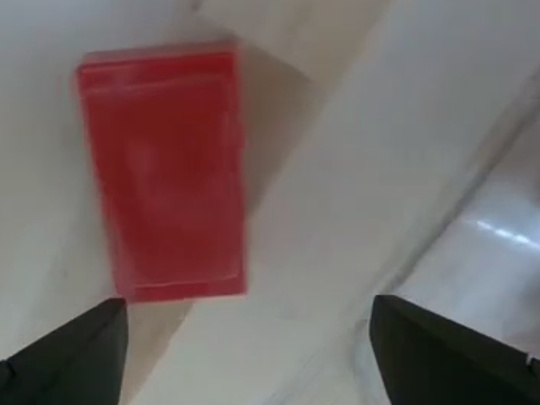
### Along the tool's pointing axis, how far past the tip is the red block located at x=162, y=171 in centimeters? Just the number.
2.1

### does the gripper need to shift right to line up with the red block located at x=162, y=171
no

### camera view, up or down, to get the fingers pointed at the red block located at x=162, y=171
up

